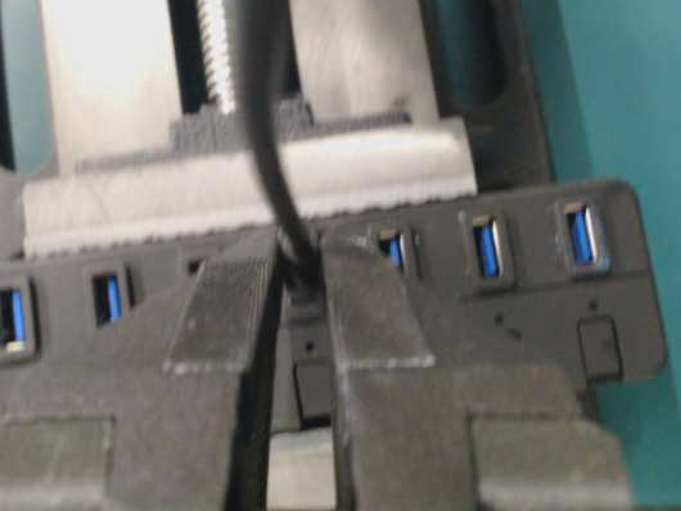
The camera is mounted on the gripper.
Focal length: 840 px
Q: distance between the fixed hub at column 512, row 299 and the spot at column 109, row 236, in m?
roughly 0.089 m

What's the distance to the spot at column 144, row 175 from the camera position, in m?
roughly 0.184 m

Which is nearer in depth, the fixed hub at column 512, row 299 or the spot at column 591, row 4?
the fixed hub at column 512, row 299

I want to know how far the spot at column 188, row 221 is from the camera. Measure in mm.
roughly 183 mm

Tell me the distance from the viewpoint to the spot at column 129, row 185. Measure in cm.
roughly 18.3 cm

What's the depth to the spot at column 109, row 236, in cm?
roughly 18.3 cm

